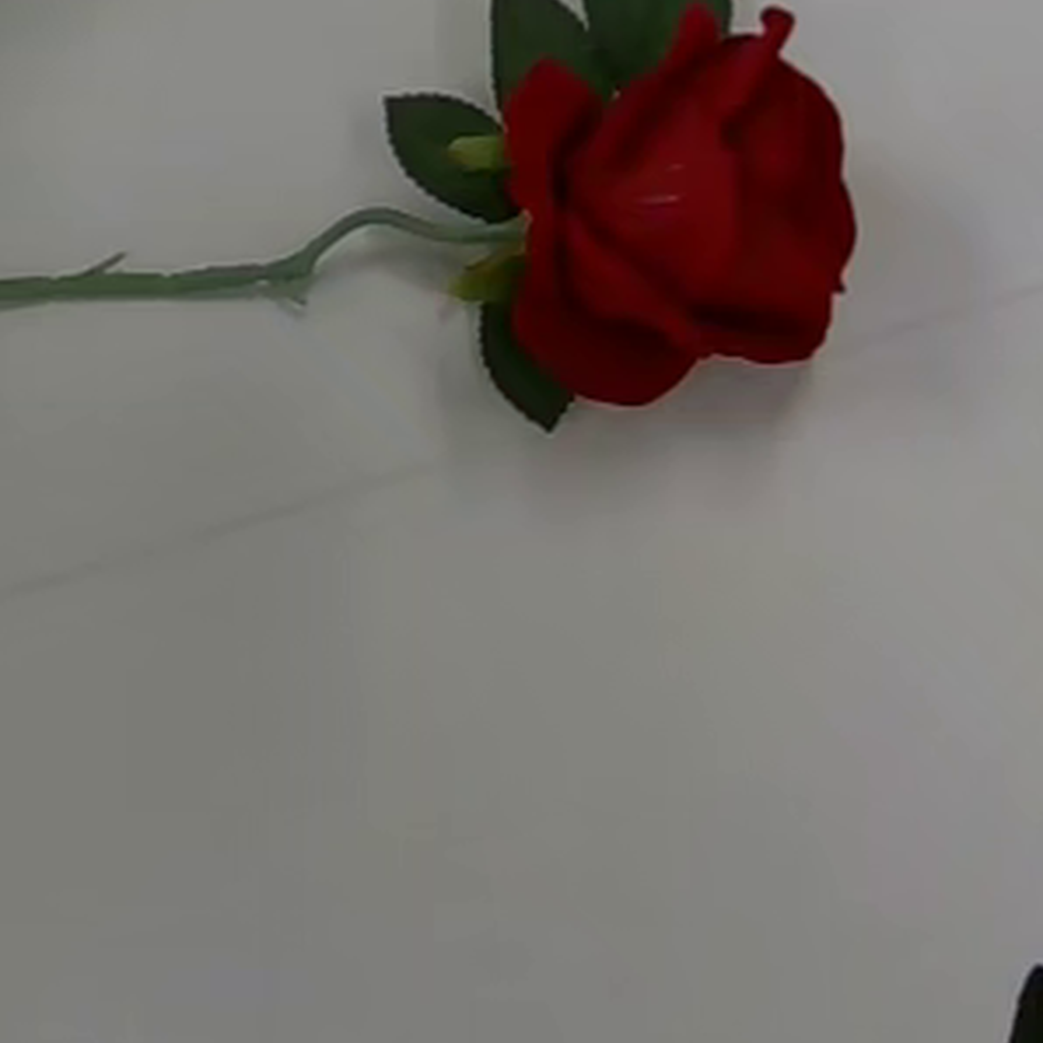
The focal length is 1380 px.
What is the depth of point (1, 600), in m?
0.356
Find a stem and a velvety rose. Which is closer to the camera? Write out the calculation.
Stem: pixel (292, 274), depth ≈ 38.1 cm
Velvety rose: pixel (719, 197), depth ≈ 29.3 cm
Depths: 29.3 < 38.1
Closer: velvety rose
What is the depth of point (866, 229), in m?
0.351
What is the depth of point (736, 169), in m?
0.293
